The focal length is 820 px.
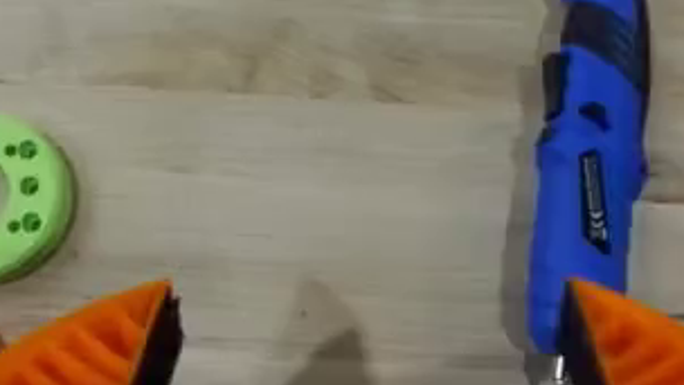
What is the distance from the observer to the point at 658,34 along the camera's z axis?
17.65 inches

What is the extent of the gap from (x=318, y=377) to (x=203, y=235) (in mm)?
95

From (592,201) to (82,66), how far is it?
0.278 meters

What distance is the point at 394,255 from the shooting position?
42.4 centimetres

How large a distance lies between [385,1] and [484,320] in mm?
182

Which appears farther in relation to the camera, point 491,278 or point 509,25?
point 509,25

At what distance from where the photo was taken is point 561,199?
388 millimetres

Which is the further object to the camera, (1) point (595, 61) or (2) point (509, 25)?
(2) point (509, 25)

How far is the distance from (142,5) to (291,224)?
15.0cm

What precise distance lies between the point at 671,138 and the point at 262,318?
235 mm

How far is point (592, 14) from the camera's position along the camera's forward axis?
0.415 m

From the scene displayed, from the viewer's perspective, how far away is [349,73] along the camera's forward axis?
44.9 cm

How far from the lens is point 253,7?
1.511 ft

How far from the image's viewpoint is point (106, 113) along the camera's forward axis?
448 mm

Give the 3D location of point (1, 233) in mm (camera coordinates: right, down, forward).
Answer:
(-170, 21, 412)

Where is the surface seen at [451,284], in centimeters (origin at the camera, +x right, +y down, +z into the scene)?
(5.6, 4.8, 41.9)

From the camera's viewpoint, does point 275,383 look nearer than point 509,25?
Yes

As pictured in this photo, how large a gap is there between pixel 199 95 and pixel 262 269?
101 mm

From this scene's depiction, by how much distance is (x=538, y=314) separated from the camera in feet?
1.242

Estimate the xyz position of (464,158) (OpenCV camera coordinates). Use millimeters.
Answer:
(65, -17, 435)

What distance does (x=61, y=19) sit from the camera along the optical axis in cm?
46.3
